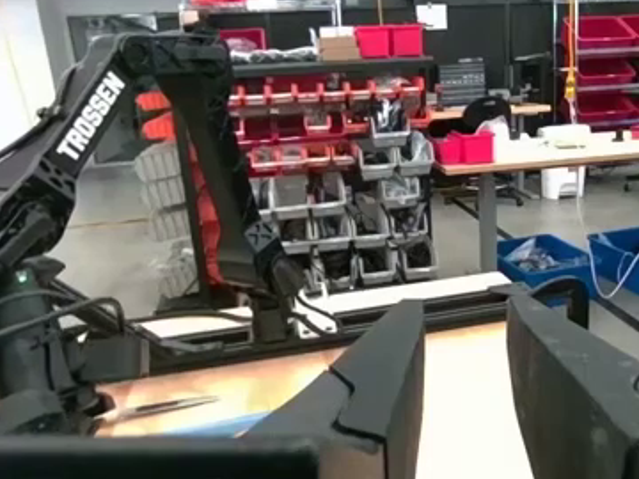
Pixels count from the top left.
Check whether the distance from the camera to the point at column 627, row 38 exceeds 5.2 m. Write 1 for yes and 0 for no. Answer: 0
Check whether the distance from the camera to the point at column 604, row 243 exceeds 7 m. Write 1 for yes and 0 for no. Answer: 0
Check whether the distance from the camera to the point at column 528, row 0 exceeds 7 m. Write 1 for yes and 0 for no. Answer: 0
Check whether the distance from the camera to the point at column 567, row 282 exceeds 2 m. Write 1 for yes and 0 for no. Answer: 0
Check whether the distance from the camera to the point at column 359, row 36 exceeds 1 m. Write 1 for yes and 0 for no. Answer: 1
Check whether the distance from the camera to the point at column 130, row 215 exceeds 8 m. Write 1 for yes and 0 for no. Answer: 0
How far do you reckon the point at column 126, row 371 is from the point at column 359, row 36 (metres)? Answer: 1.91
